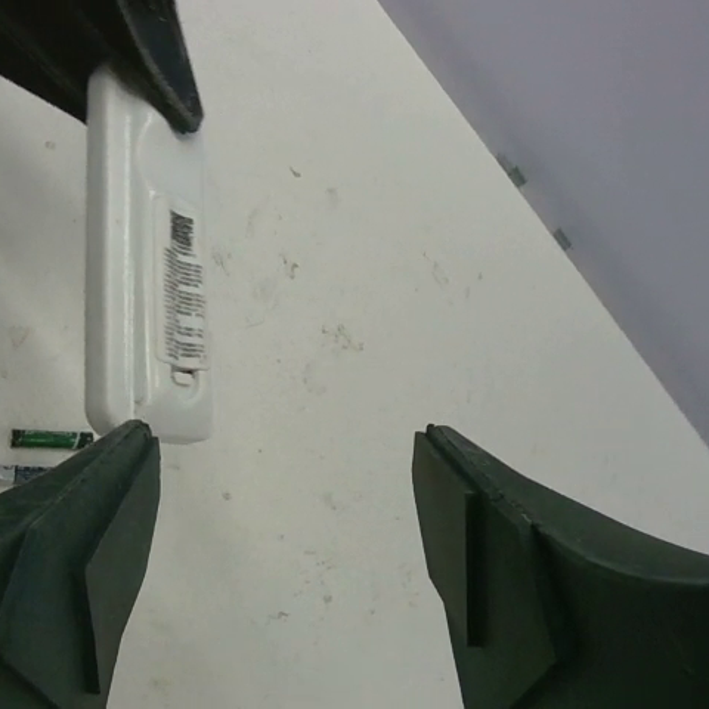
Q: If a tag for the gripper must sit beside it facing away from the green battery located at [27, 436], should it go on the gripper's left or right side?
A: right
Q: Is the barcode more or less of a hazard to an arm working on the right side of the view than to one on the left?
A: less
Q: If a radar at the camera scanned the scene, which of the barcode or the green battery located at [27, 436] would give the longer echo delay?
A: the green battery
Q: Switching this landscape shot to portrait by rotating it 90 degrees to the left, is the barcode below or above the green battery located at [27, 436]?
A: above
